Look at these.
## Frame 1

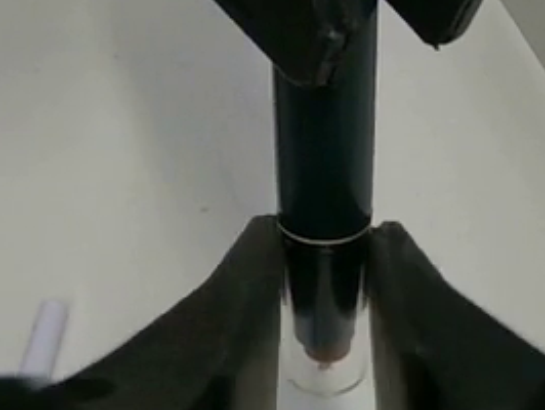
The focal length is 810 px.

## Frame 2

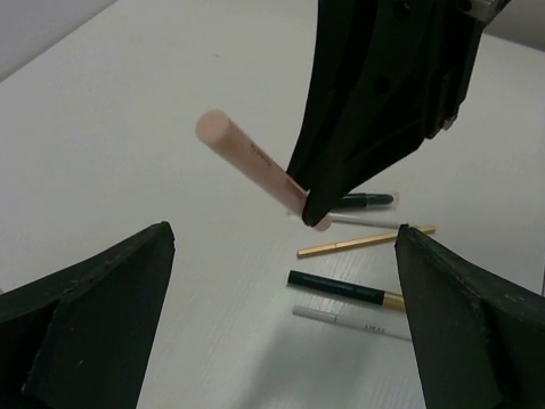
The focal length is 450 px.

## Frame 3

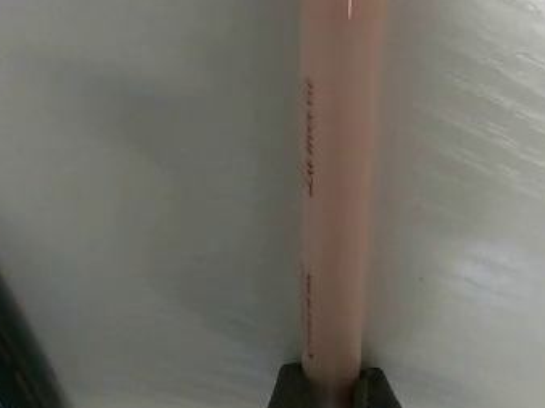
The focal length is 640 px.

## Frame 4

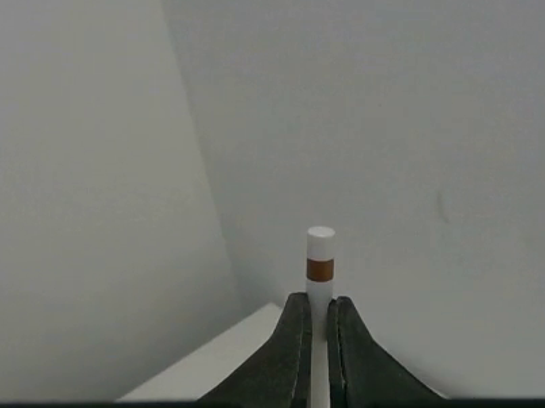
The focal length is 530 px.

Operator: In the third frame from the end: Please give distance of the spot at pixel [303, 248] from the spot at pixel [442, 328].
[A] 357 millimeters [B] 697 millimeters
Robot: A
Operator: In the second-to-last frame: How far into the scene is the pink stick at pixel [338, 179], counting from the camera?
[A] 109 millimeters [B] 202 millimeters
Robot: A
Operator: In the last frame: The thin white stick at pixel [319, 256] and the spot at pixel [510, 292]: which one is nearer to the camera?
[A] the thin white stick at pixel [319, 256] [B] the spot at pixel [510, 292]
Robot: A
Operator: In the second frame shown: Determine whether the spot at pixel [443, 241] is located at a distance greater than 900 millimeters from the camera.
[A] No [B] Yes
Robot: A
